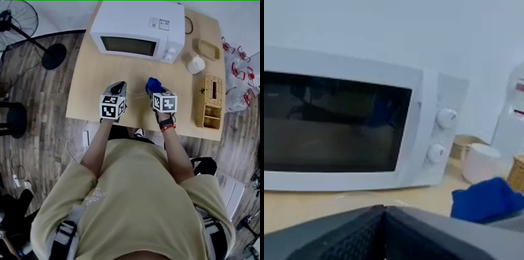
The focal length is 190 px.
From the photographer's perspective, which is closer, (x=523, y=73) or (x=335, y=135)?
(x=335, y=135)

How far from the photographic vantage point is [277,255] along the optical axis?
5.6 cm

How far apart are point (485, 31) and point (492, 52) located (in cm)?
17.3

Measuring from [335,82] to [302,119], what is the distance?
80 millimetres

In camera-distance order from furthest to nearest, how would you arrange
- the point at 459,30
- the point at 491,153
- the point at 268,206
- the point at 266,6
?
the point at 459,30
the point at 266,6
the point at 491,153
the point at 268,206

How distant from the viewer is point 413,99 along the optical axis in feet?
1.067

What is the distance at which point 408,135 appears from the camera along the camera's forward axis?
0.350 m

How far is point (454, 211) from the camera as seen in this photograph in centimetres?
18.0

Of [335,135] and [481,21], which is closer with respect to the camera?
[335,135]

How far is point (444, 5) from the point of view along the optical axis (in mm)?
1010

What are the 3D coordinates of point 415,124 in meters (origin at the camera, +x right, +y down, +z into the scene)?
(0.039, -0.009, 0.346)

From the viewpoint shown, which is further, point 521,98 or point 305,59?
point 521,98

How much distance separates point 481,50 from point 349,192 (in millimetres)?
1324

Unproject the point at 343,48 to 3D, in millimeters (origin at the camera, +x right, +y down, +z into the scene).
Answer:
(-262, -423, 891)

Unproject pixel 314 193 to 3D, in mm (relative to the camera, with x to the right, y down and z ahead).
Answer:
(-148, 124, 331)

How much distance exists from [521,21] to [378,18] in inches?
51.80

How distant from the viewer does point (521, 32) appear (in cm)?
132.6

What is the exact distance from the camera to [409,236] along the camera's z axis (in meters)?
0.086

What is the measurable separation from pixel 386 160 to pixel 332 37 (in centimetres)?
78.5

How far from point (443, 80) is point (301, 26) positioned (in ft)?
2.696

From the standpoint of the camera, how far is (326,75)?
0.844 feet

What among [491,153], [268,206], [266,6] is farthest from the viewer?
[266,6]

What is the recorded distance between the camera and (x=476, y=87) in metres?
1.302
